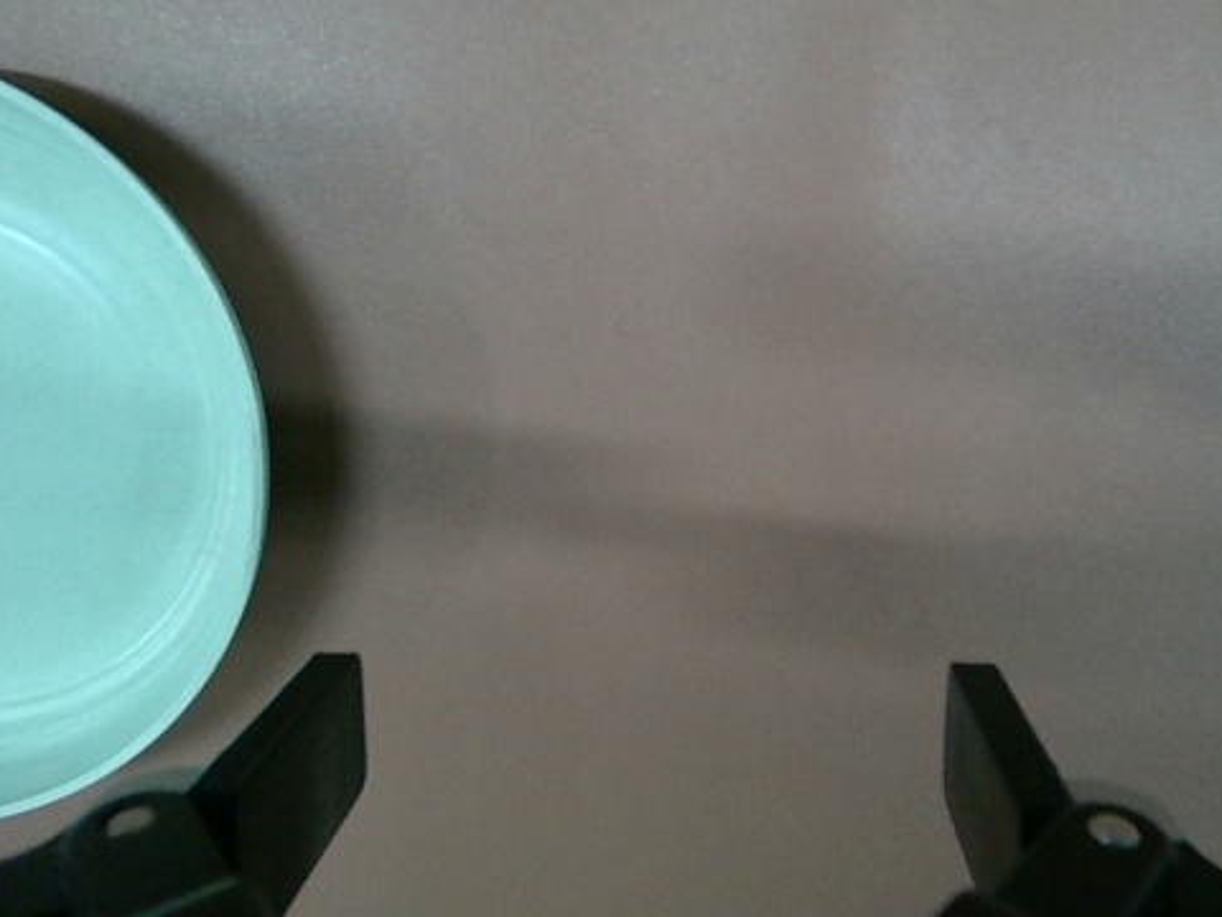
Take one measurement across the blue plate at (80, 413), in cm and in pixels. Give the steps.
True size ≈ 16.5 cm
Edges: (81, 133), (81, 785)
Size in pixels = 785 - 133 = 652 px
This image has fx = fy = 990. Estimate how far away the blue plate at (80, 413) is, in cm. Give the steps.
Depth = focal length * true size / size in pixels = 990 * 16.5 / 652 = 25.1 cm
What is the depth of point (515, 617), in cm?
27.5
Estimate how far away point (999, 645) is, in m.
0.278
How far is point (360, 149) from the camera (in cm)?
25.6
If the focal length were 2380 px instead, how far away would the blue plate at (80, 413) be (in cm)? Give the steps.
Depth = focal length * true size / size in pixels = 2380 * 16.5 / 652 = 60.2 cm
